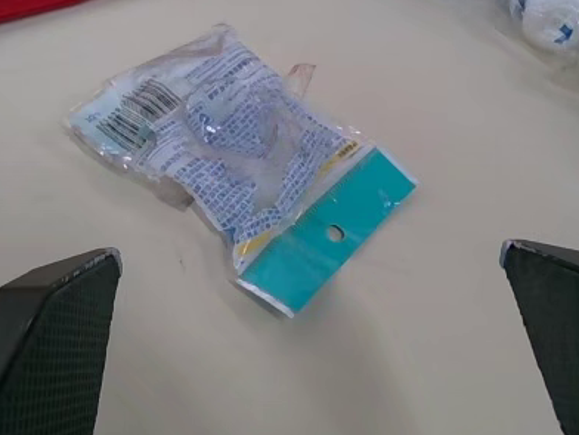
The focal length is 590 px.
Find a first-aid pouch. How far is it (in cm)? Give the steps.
Pixel: (220, 129)
Edge pixels: (150, 61), (352, 252)
Apparent size = sqrt((352 - 150)**2 + (252 - 61)**2) = 278 px
Physical size ~ 8.5 cm
Depth = focal length * physical size / apparent size = 590 * 8.5 / 278 = 18.0 cm
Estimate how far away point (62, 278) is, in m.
0.08
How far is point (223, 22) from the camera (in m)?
0.21
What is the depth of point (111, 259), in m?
0.10
